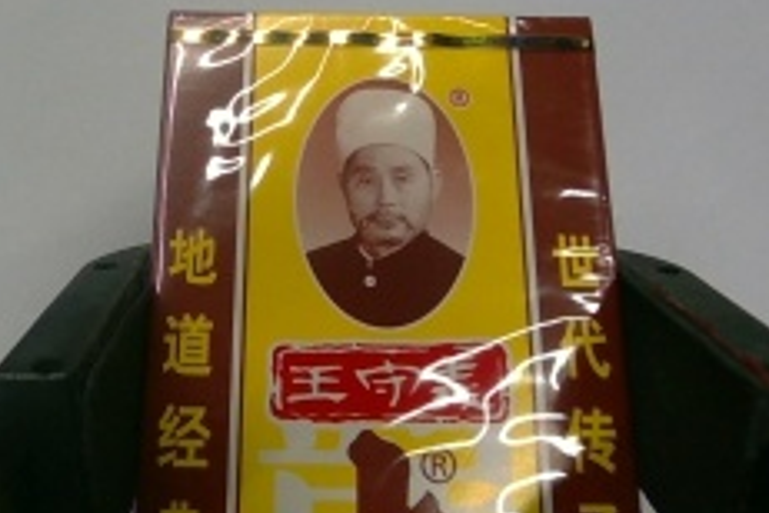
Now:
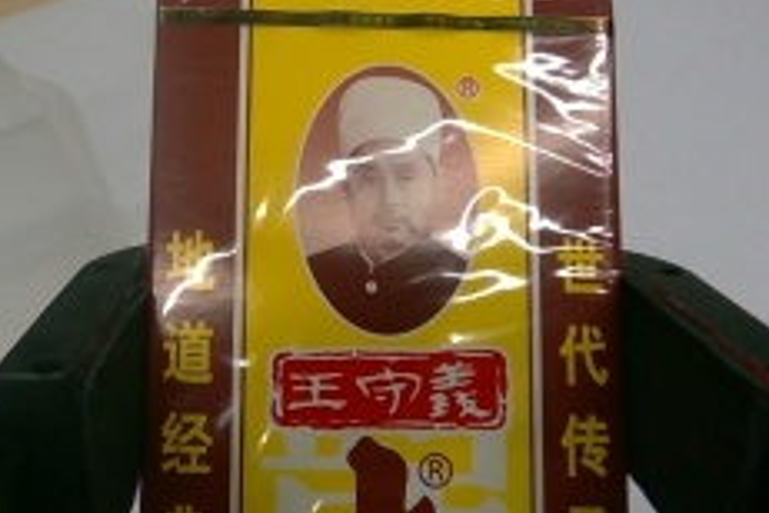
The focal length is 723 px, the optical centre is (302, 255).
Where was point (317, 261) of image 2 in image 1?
moved
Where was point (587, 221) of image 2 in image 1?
moved
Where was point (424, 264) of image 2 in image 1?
moved
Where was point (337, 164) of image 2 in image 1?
moved
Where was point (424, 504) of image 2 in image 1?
moved
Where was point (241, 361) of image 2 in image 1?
moved
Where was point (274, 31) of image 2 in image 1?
moved
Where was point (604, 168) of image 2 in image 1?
moved
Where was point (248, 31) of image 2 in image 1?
moved
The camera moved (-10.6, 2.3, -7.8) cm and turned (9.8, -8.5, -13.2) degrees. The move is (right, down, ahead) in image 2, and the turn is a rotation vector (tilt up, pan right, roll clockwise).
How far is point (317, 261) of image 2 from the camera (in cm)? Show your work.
Same point in image 1: it moved, so can't triangulate
Depth by eye ≈ 8.8 cm
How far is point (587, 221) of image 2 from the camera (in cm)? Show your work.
Same point in image 1: it moved, so can't triangulate
Depth by eye ≈ 8.9 cm
